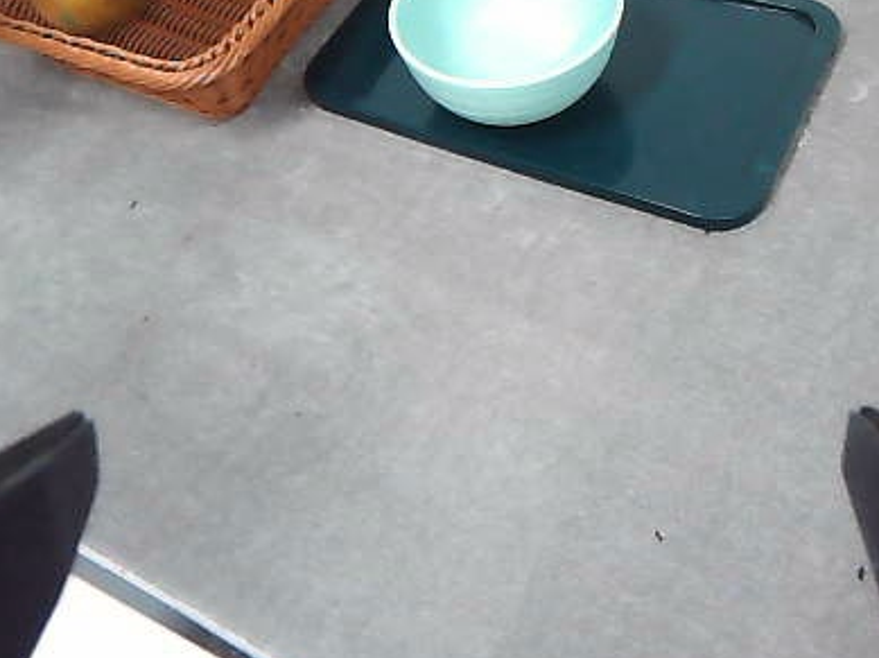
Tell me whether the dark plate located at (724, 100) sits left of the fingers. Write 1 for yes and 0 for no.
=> 0
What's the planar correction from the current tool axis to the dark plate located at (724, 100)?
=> 13.3 cm right and 7.3 cm down
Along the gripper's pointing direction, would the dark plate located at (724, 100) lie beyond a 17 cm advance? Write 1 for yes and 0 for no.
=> 1
